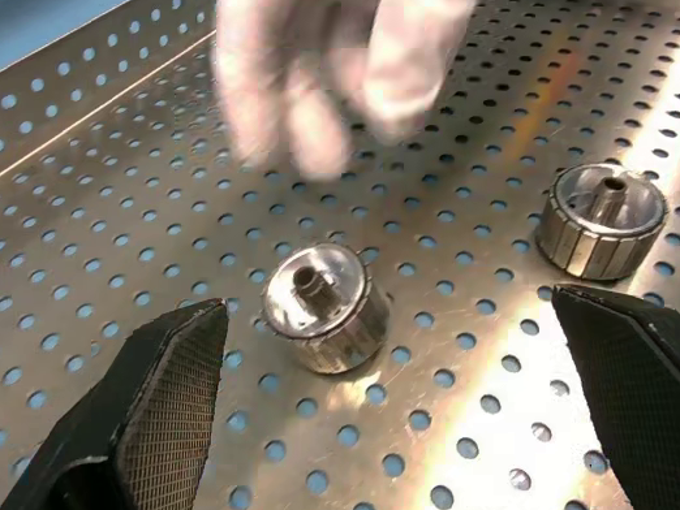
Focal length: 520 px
Operator: So how far away from us is pixel column 468, row 487 in this picture?
1. 20.6 centimeters
2. 14.1 centimeters
Robot: 2
Operator: Range to pixel column 37, row 429?
1. 16.6 centimeters
2. 57.1 centimeters
3. 25.0 centimeters
4. 37.8 centimeters
Robot: 1
Operator: Which is the more faraway one, pixel column 288, row 225 or pixel column 334, row 276?
1. pixel column 288, row 225
2. pixel column 334, row 276
Robot: 1
Operator: Is pixel column 132, row 117 at less than 40 centimeters from the camera?
1. Yes
2. No
Robot: 1
Operator: depth of pixel column 628, row 208
1. 16.5 centimeters
2. 8.3 centimeters
3. 32.7 centimeters
Robot: 1
Operator: How far is pixel column 334, row 276 away from pixel column 288, row 225?
1. 1.2 centimeters
2. 5.7 centimeters
3. 2.7 centimeters
Robot: 2
Operator: Depth estimate for pixel column 678, row 174, please.
1. 20.5 centimeters
2. 12.9 centimeters
Robot: 1
Operator: Judging from the image, how far is pixel column 468, row 487 from pixel column 628, row 208?
1. 19.6 centimeters
2. 10.2 centimeters
Robot: 2
